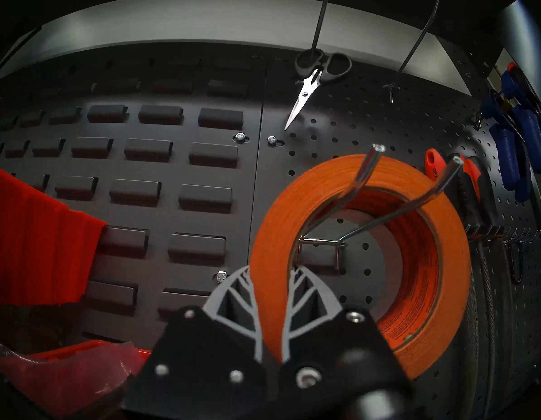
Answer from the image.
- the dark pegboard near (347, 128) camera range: 265 mm
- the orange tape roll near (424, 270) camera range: 111 mm
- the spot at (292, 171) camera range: 238 mm
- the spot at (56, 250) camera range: 133 mm
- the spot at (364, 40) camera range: 531 mm
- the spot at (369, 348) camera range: 61 mm
